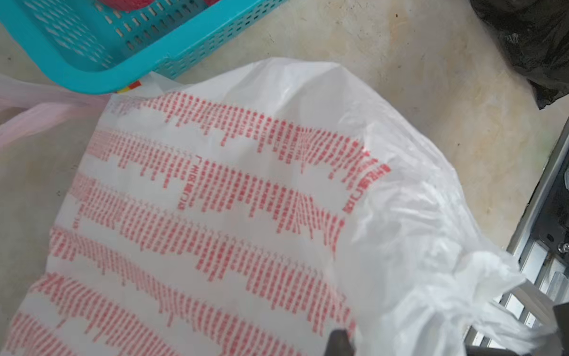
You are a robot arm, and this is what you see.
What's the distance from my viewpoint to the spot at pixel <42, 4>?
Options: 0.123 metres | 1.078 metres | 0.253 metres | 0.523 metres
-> 0.253 metres
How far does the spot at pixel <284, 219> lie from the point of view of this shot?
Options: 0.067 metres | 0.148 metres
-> 0.148 metres
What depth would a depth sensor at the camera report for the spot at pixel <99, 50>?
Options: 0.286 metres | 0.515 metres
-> 0.286 metres
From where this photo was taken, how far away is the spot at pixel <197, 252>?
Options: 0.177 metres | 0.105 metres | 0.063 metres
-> 0.177 metres
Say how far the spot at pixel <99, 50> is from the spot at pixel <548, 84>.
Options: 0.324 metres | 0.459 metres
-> 0.459 metres
